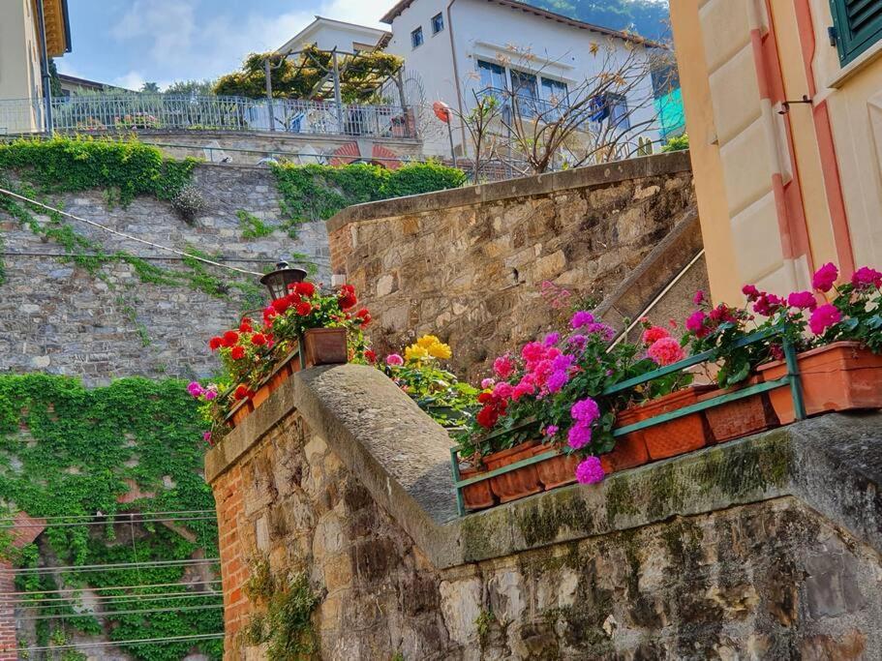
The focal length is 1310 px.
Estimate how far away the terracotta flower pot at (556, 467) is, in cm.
417.2
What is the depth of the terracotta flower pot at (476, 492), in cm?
460.5
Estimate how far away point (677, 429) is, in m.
3.695
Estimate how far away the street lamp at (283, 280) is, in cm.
796.9
